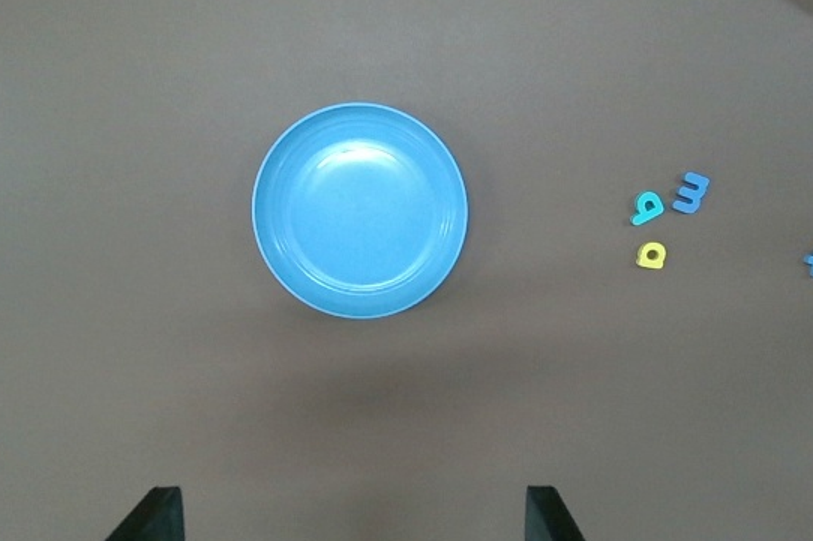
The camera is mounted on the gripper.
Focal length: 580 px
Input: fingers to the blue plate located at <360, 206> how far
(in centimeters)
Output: 40.3
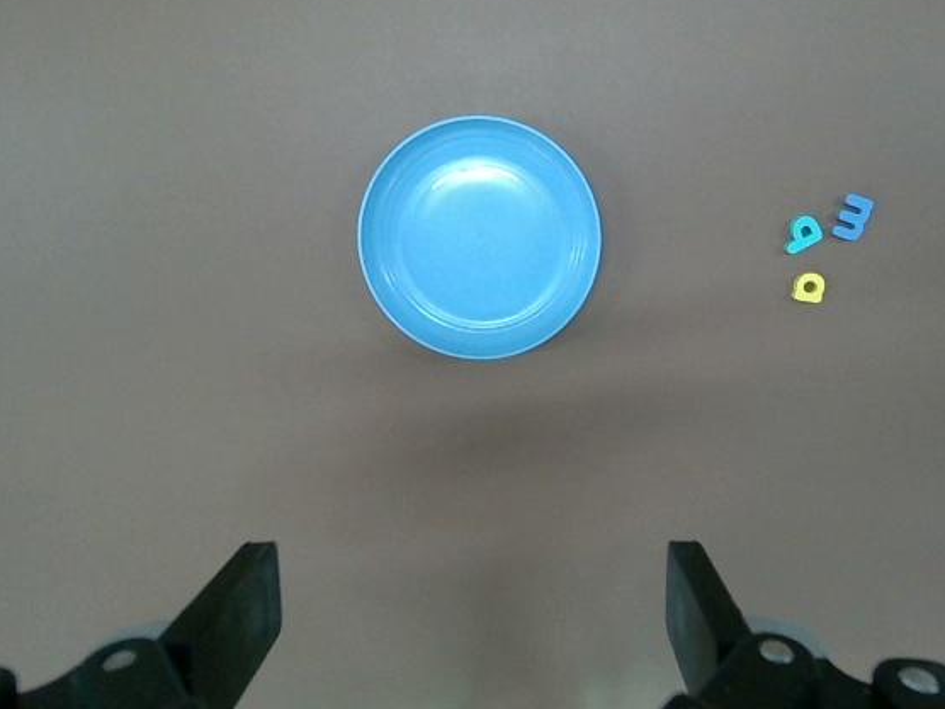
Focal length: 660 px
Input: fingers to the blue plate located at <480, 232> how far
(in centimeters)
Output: 40.3
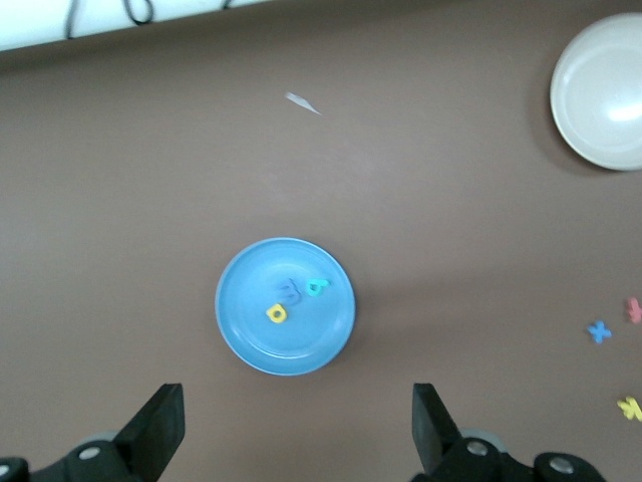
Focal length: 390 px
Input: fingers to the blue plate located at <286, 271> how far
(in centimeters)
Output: 40.0
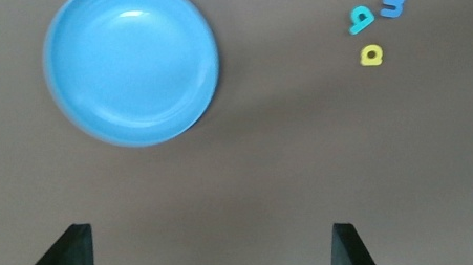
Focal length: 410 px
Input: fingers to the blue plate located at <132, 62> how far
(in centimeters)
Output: 34.8
